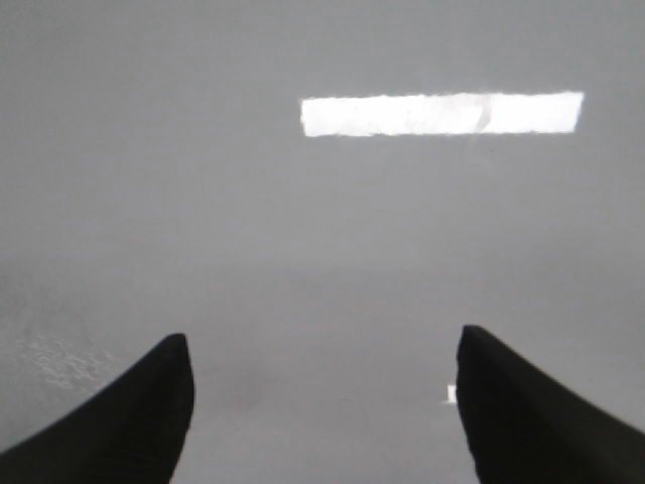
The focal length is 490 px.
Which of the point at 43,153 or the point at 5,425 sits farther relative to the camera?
the point at 43,153

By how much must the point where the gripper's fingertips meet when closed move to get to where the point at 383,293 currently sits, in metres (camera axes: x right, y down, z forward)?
(0.036, 0.008, 0.201)

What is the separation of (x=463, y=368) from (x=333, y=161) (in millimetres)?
237

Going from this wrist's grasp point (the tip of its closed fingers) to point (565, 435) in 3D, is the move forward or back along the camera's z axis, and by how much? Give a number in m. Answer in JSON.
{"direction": "back", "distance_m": 0.045}

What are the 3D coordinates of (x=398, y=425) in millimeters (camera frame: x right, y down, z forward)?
(44, 119, 304)

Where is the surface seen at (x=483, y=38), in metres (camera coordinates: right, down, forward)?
(0.106, -0.131, 0.338)

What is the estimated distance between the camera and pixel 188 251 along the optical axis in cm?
33.7

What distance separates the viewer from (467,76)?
335 mm

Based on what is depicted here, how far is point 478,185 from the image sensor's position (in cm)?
32.3

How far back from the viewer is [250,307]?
1.071 ft

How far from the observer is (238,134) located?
1.138ft

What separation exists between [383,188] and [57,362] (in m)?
0.25

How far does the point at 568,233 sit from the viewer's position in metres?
0.31

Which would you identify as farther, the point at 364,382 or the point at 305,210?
the point at 305,210

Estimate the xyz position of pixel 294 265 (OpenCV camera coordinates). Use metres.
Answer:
(-0.021, 0.023, 0.327)

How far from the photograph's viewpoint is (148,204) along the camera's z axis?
346 mm

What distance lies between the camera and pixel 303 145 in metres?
0.34

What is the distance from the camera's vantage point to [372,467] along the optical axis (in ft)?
0.99

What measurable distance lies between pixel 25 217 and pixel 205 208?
5.21 inches

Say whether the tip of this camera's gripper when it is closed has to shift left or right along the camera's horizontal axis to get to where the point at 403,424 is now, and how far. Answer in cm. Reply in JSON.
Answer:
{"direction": "right", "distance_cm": 4.7}

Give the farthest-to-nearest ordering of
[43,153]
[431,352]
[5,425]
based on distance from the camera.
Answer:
[43,153]
[5,425]
[431,352]

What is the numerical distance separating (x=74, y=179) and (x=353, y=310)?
0.720ft

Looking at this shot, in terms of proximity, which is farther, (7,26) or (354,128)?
(7,26)

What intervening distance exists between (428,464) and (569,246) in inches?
6.27

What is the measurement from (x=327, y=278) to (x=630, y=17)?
26.5cm

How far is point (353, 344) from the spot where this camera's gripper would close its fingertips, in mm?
202

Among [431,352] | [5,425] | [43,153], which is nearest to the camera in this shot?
[431,352]
